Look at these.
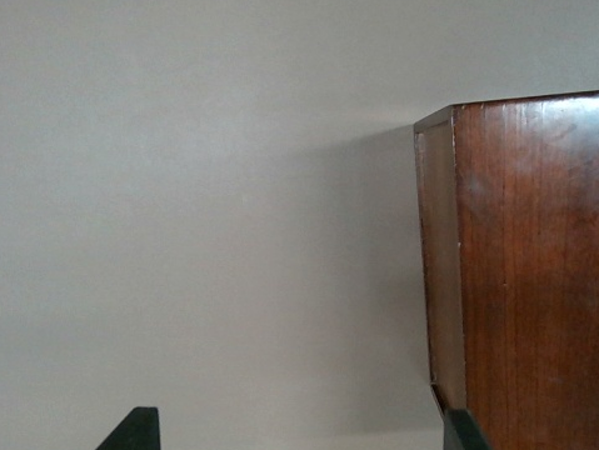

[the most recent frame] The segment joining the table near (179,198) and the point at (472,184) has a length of 37.7 centimetres.
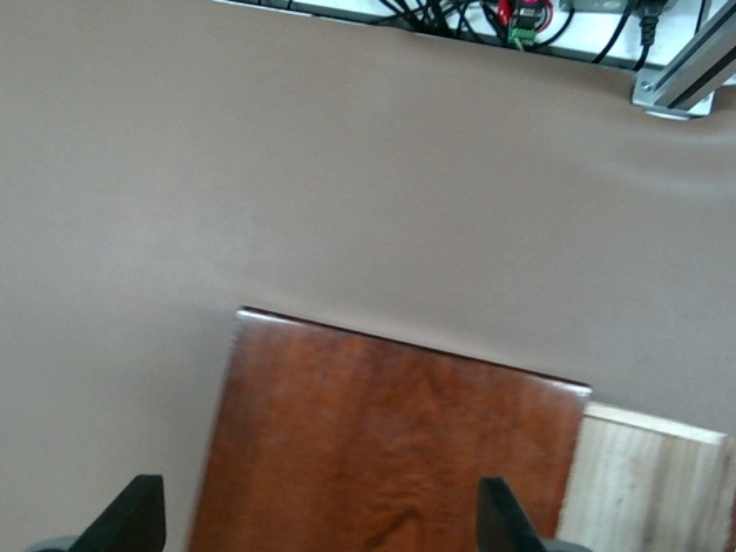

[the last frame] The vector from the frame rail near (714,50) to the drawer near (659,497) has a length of 37.9 centimetres.
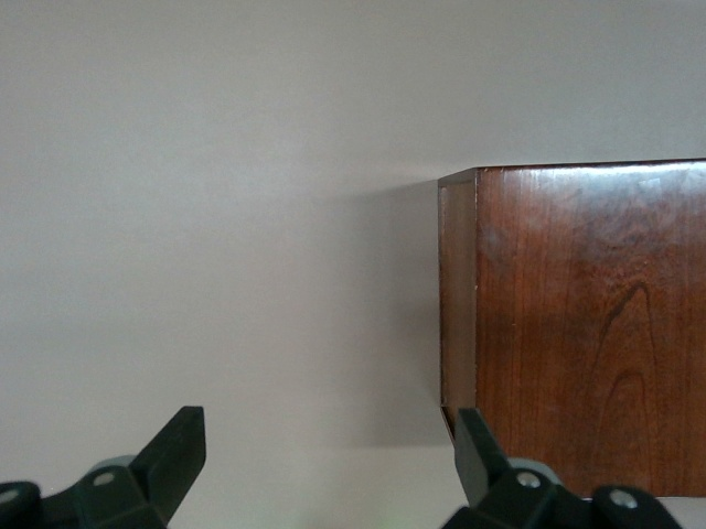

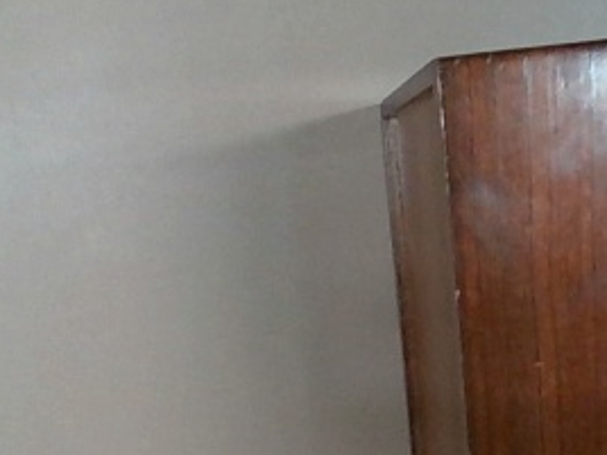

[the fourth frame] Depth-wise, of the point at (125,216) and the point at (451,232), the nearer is the point at (451,232).
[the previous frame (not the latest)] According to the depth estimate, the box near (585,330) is 41.4 centimetres from the camera.
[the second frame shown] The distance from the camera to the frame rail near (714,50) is 46.5 centimetres.
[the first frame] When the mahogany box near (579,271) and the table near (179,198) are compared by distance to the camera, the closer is the mahogany box.
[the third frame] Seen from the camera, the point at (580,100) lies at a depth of 58.2 centimetres.
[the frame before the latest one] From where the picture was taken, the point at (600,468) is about 43.5 centimetres away.
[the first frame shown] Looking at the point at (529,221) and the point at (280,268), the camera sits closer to the point at (529,221).
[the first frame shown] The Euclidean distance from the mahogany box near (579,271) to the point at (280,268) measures 35.1 centimetres.
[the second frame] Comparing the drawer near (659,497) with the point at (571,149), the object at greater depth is the point at (571,149).
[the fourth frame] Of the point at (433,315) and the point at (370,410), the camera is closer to the point at (433,315).
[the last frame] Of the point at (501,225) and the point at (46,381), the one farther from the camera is the point at (46,381).
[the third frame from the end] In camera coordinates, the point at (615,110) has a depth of 60.4 centimetres.
